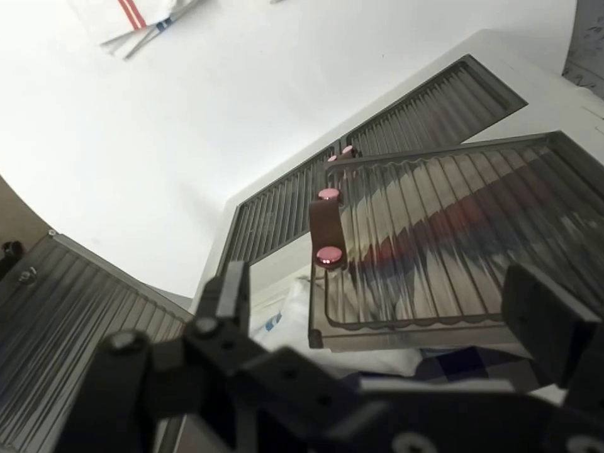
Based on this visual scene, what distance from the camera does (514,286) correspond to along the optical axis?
156mm

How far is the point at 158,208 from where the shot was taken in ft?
2.618

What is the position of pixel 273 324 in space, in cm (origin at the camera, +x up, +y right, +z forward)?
(-10.0, -2.9, 46.6)

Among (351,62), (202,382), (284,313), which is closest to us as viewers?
(202,382)

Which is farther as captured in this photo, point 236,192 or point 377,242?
point 236,192

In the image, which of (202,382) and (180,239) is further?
(180,239)

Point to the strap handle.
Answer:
(327, 227)

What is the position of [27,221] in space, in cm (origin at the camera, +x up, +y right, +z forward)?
(1.9, -108.5, 179.2)

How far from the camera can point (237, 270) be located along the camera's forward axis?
14.7 cm

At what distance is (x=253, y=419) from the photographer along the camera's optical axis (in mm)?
94

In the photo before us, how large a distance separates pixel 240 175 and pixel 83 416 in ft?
2.245

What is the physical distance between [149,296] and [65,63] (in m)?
0.404

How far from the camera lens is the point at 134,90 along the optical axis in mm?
682

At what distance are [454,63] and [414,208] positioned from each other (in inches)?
10.81

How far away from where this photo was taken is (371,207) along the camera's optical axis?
453 mm

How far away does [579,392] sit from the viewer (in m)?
0.089

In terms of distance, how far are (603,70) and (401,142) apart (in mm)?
671

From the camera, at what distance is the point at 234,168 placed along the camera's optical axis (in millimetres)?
749
